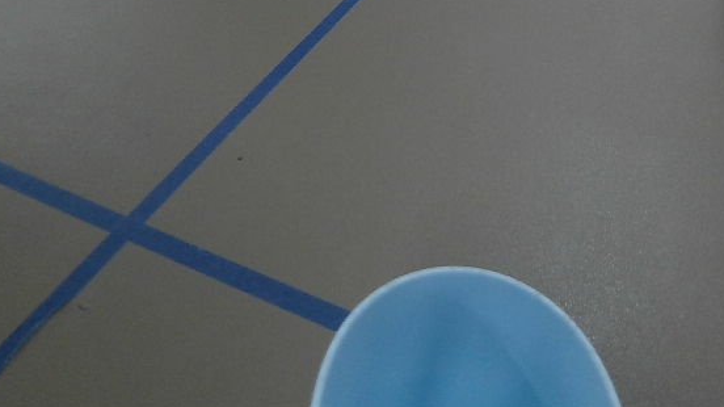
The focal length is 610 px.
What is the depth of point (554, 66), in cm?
35.9
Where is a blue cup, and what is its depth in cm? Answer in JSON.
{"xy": [453, 353], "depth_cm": 15.0}
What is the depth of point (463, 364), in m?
0.151
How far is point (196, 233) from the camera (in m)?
0.271
